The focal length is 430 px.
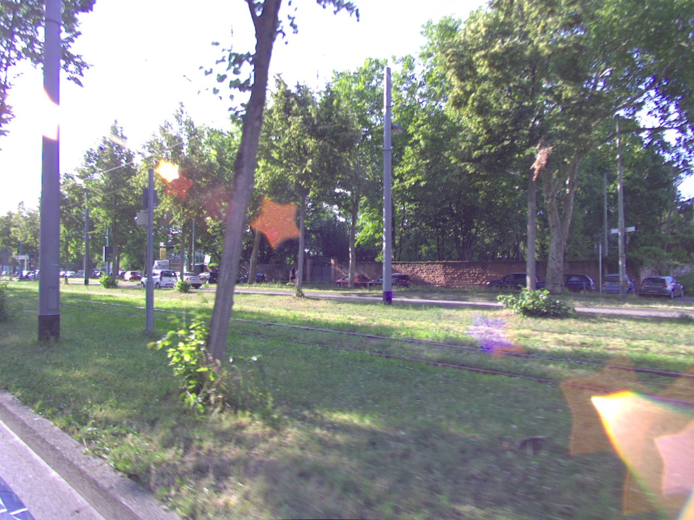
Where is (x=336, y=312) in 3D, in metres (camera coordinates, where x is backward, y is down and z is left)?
(-14.92, 1.77, 0.38)

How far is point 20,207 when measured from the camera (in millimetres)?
50629

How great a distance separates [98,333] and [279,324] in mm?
4156

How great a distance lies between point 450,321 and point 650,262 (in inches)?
1197

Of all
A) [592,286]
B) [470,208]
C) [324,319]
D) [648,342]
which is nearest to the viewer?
[648,342]

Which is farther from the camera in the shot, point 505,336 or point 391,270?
point 391,270

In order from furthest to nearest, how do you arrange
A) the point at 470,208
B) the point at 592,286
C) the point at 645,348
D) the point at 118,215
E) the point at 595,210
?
the point at 595,210 → the point at 470,208 → the point at 118,215 → the point at 592,286 → the point at 645,348

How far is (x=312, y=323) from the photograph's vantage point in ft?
36.6

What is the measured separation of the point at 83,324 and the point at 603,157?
105 ft

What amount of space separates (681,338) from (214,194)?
2095 cm

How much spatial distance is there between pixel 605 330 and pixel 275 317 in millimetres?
8312

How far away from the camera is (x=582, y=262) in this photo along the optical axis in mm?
34544

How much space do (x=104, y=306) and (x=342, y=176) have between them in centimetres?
1138

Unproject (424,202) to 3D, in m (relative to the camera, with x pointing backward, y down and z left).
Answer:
(-34.93, -4.48, -6.21)

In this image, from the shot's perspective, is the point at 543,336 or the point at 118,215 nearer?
the point at 543,336

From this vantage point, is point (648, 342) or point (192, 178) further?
point (192, 178)

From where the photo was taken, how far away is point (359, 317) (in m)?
12.9

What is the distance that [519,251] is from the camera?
147ft

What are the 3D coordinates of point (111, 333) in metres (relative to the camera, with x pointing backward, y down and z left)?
(-9.69, 1.63, 5.41)

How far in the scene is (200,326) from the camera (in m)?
11.1

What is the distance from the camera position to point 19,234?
43105 millimetres

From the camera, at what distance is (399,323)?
1116 centimetres

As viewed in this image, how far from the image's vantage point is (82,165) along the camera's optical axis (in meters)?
31.0
